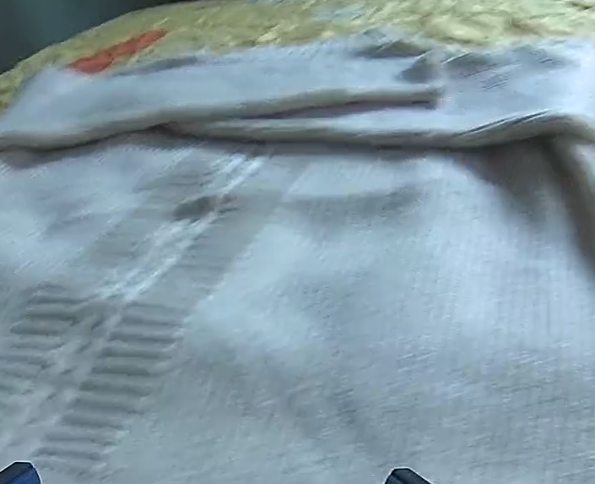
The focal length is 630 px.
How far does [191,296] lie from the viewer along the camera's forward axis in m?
0.266

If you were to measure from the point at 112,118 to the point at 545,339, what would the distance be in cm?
34.7

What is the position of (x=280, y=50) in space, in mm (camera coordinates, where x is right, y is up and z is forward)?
(-13, 185, 587)

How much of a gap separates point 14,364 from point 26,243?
10.4 cm

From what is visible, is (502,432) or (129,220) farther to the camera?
(129,220)

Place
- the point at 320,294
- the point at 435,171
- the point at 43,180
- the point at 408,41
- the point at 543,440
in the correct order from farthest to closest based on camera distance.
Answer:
the point at 408,41, the point at 43,180, the point at 435,171, the point at 320,294, the point at 543,440

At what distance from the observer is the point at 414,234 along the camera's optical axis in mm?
292

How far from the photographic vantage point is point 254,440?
0.200 meters

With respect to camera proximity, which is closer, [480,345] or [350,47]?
[480,345]

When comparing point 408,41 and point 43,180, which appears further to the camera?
point 408,41

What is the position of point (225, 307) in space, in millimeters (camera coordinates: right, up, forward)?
(-29, -27, 257)

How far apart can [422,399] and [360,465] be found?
0.033 m

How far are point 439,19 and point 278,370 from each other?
1.876 feet

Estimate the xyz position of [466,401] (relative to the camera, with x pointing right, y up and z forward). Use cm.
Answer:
(5.8, -5.2, 20.1)

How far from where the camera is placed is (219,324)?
248 millimetres

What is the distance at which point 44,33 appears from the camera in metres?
1.295

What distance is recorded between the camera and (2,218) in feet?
1.202

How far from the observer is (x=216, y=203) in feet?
1.103

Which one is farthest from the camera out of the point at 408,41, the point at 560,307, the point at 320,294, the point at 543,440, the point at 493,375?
the point at 408,41

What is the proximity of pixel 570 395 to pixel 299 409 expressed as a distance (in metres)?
0.094

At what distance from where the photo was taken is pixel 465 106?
0.407m

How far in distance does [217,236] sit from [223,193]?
41 millimetres

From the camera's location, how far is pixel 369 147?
385mm
